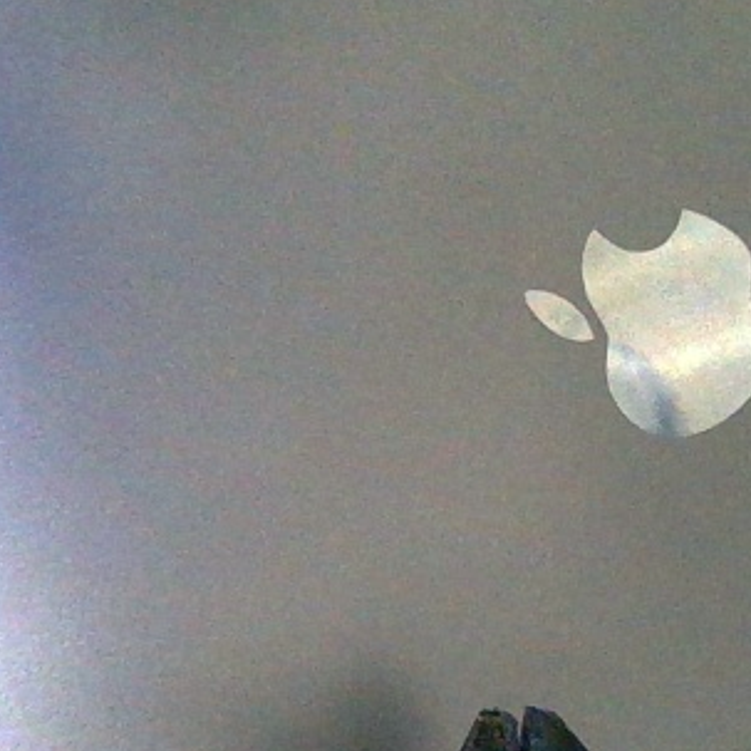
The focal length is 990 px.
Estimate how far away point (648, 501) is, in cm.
14.3
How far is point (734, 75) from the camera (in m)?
0.156
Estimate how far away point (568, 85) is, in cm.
14.3
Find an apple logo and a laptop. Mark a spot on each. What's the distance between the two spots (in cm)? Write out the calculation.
Apple logo: at (675, 303), depth ≈ 14.8 cm
Laptop: at (147, 254), depth ≈ 11.6 cm
Gap across the image ≈ 7.1 cm
Depth gap = 14.8 − 11.6 = 3.2 cm
Distance = √(gap across the image² + depth gap²) = √(7.1² + 3.2²) = 7.8 cm
